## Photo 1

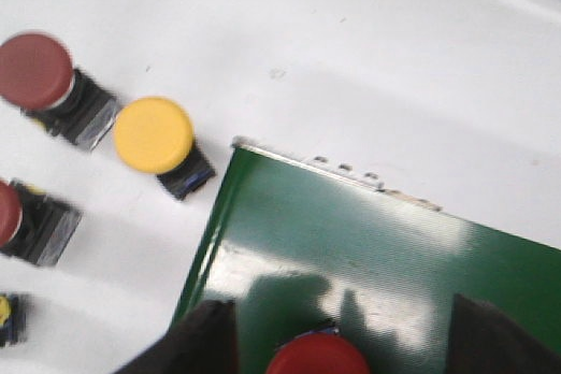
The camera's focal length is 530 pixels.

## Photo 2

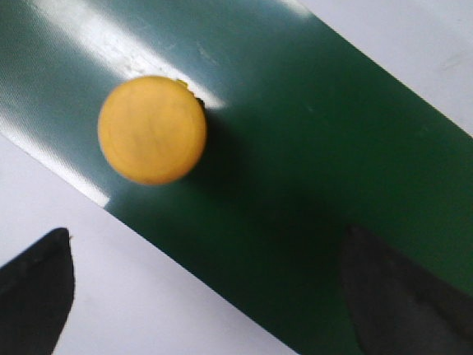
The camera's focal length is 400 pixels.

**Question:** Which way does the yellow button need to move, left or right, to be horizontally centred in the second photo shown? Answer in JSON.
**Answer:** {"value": "right"}

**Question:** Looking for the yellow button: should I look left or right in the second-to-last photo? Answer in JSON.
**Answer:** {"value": "left"}

